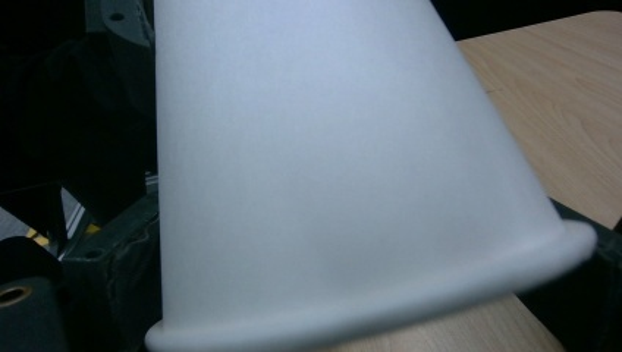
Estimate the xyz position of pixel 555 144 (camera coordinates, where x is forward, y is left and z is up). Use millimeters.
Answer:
(279, -216, 27)

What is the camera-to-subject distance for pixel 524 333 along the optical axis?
0.566 ft

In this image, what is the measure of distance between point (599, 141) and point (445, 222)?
1.050ft

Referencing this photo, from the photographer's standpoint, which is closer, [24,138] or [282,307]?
[282,307]

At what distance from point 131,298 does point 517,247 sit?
0.072 m

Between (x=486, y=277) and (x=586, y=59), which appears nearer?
(x=486, y=277)

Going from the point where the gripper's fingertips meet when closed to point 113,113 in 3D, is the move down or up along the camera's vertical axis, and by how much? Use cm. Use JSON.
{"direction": "up", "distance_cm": 6.0}

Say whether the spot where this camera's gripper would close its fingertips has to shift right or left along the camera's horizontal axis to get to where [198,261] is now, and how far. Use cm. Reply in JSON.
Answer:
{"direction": "left", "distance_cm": 2.8}

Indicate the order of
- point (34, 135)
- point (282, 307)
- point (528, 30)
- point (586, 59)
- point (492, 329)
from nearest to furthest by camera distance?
point (282, 307)
point (492, 329)
point (34, 135)
point (586, 59)
point (528, 30)

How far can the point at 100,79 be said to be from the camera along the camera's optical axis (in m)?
0.258

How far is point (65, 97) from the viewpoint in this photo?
0.267 m

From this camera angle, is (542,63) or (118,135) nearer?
(118,135)

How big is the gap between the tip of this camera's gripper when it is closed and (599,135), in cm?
30.1

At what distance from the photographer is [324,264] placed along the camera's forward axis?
50 mm

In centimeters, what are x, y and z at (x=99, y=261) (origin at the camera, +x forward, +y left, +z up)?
(5.5, 3.7, -1.5)

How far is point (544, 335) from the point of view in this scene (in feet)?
0.560

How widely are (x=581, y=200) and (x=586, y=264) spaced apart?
0.223m

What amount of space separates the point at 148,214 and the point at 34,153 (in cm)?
31.0

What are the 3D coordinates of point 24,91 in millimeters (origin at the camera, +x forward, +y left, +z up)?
(268, 242, 71)

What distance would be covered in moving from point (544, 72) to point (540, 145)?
0.151 meters

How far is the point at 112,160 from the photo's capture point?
30.5 cm

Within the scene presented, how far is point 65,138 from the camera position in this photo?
28.5 centimetres

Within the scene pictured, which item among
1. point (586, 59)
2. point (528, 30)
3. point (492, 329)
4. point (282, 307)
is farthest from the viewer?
point (528, 30)

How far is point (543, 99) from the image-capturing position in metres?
0.332

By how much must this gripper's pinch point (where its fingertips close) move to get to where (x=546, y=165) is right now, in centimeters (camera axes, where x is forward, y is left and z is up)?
(15.0, -18.7, 1.5)

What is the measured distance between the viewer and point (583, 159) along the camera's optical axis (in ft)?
0.856

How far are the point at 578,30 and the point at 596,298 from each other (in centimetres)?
54.8
